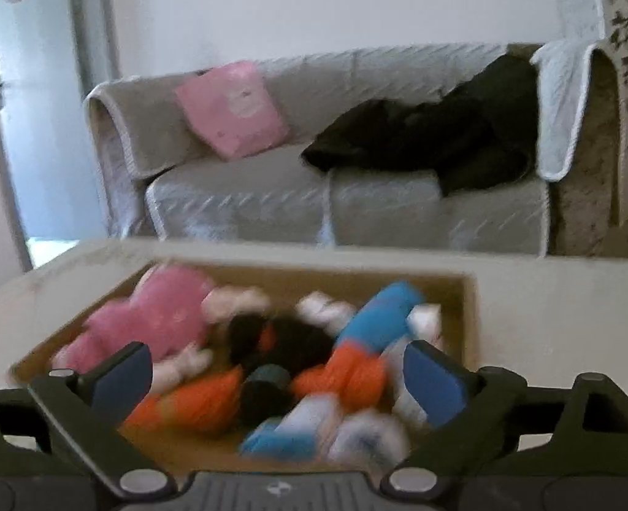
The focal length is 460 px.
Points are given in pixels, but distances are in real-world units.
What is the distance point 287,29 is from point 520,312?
1.648 metres

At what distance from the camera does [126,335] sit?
1.026 ft

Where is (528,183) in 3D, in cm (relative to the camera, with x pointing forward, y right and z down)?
(101.7, 52.6, -17.1)

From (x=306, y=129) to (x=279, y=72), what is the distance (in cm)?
25.7

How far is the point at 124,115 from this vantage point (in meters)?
1.297

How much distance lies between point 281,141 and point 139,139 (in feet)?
1.752

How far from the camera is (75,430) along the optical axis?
0.069 meters

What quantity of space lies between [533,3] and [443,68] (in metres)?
0.489

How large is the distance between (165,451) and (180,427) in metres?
0.021

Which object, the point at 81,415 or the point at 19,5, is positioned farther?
the point at 19,5

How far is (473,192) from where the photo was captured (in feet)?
3.501

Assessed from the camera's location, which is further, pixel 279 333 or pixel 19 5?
pixel 19 5

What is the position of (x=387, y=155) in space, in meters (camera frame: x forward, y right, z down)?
(1.181, 0.196, -0.263)

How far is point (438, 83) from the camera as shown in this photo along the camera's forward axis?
1.488 meters

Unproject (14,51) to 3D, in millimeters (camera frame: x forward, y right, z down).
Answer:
(1874, -1588, -1091)

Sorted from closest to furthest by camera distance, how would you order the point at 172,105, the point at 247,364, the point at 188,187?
the point at 247,364, the point at 188,187, the point at 172,105

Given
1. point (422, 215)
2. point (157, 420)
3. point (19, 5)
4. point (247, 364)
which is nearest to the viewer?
point (157, 420)

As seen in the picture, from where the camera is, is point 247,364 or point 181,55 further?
point 181,55

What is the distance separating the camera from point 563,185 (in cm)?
99.8

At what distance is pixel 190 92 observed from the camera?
1529 mm

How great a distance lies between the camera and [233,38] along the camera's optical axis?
176.1cm

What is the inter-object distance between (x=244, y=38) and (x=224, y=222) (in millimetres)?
926

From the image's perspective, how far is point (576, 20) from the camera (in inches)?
47.61
